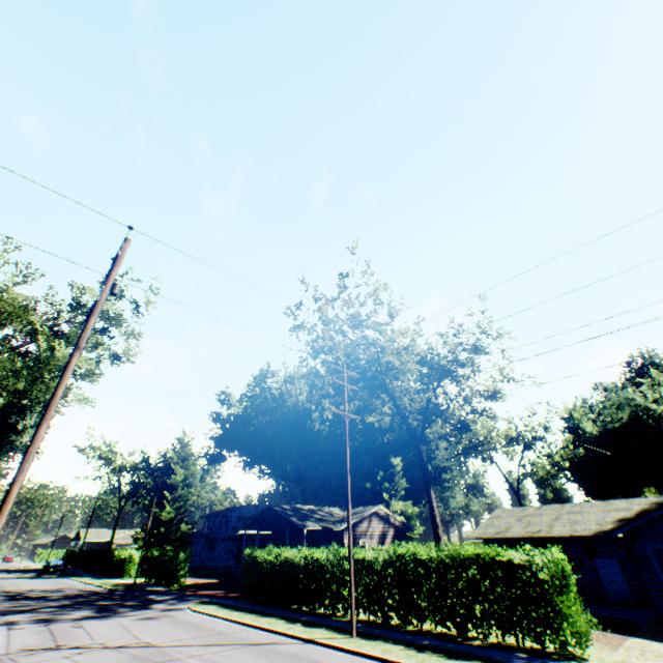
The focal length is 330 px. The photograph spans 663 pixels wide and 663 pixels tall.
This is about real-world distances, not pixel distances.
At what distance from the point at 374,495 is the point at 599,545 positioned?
3813 cm

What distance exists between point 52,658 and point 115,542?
80063 mm

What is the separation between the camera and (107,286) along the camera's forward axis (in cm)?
1032

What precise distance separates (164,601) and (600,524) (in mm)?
29306

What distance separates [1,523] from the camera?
6.91 m

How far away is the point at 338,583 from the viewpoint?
1698cm

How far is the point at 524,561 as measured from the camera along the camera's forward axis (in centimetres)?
1161

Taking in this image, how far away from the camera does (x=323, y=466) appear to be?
64.2 meters

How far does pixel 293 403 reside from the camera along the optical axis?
63656mm

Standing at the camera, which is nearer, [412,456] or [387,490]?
[387,490]

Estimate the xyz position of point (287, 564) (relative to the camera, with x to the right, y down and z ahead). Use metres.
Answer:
(-2.65, 14.02, 19.98)

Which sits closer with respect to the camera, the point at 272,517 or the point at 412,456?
the point at 272,517

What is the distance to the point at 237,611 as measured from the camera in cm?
1811

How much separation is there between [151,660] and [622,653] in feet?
51.1

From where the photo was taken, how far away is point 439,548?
1434 cm

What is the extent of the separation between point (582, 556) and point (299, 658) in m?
20.7

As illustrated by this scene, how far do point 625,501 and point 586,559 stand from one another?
6.14m

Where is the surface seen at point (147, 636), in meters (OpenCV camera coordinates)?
(-7.64, 12.67, 13.77)

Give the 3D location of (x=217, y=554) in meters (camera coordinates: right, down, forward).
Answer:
(-20.03, 39.06, 58.00)

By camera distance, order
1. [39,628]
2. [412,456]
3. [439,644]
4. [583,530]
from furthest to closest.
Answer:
[412,456]
[583,530]
[39,628]
[439,644]

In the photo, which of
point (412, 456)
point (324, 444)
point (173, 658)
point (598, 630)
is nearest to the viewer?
point (173, 658)

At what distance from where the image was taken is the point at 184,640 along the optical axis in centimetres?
1311

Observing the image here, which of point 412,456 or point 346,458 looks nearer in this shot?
point 346,458
